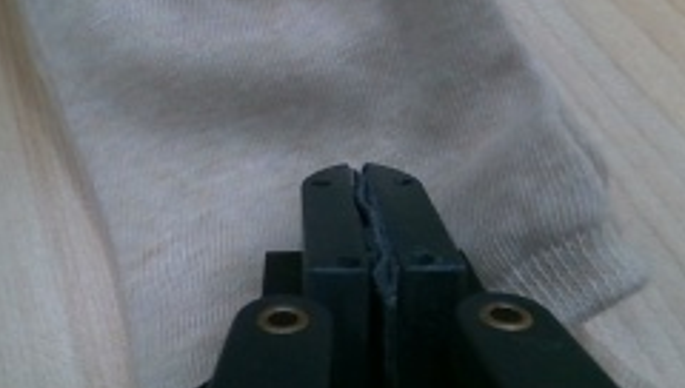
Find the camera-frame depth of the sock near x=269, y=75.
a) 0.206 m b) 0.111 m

b

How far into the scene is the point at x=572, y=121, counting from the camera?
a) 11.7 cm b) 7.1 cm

a

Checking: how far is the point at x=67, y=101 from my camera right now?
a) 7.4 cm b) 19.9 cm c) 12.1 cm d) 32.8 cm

c

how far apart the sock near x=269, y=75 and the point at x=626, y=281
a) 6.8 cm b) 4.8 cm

a

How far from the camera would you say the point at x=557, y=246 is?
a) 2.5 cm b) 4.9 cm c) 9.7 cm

c

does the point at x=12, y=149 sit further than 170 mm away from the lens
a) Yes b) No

b

